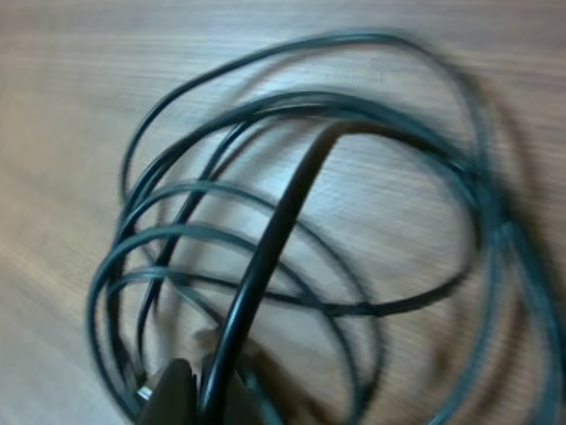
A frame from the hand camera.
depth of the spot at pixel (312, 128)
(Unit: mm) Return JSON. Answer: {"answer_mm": 180}
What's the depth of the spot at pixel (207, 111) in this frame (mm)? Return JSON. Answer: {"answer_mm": 203}
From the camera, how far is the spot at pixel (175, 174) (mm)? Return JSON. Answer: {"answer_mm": 207}
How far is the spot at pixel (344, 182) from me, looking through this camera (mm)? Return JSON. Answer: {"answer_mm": 172}
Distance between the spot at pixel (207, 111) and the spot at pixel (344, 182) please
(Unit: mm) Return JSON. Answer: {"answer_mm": 68}
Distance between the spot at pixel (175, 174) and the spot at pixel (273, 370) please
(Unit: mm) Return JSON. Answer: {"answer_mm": 89}
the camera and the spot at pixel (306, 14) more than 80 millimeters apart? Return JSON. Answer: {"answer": true}
